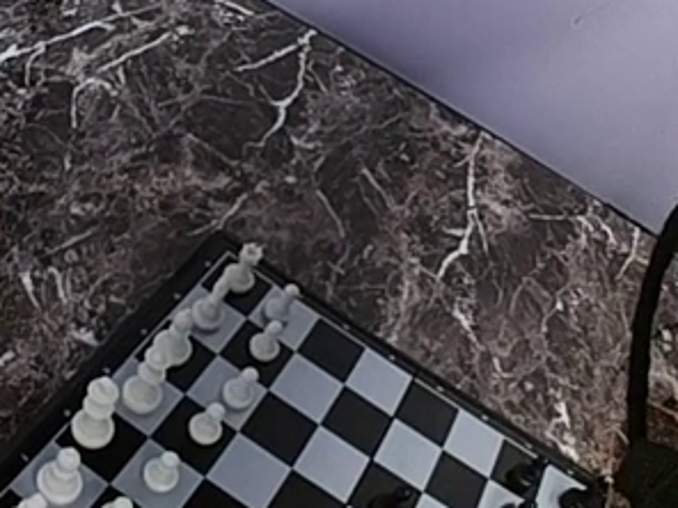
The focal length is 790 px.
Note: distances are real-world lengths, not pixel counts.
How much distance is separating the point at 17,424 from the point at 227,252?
0.523 feet

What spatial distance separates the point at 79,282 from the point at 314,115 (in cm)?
25.1

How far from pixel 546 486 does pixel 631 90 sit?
41.0cm

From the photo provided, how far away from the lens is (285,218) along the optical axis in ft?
1.671

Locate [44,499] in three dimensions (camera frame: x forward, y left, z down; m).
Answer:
(0.310, 0.122, 0.108)

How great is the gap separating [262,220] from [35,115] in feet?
0.533

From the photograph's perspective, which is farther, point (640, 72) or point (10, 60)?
point (640, 72)

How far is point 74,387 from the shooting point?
1.158ft

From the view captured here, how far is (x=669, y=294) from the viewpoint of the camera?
0.637 meters

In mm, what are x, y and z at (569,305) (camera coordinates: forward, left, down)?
(569, -171, 41)

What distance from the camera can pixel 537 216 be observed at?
2.057ft

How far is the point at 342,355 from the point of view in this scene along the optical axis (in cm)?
43.3

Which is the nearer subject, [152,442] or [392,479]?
[152,442]

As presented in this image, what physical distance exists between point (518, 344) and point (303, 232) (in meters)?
0.163

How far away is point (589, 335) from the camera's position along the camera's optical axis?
1.829 feet

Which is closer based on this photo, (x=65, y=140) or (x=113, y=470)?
(x=113, y=470)

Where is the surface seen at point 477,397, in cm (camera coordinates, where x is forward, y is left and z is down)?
(47.7, -8.6, 8.9)

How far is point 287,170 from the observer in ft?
1.772

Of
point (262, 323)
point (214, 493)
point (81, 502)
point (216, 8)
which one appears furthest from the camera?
point (216, 8)

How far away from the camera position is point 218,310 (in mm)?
406

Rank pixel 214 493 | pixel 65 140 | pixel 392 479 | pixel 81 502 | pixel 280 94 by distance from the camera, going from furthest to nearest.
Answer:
1. pixel 280 94
2. pixel 65 140
3. pixel 392 479
4. pixel 214 493
5. pixel 81 502

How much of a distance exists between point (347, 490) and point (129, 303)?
0.501 ft

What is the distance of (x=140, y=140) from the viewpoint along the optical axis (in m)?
0.500
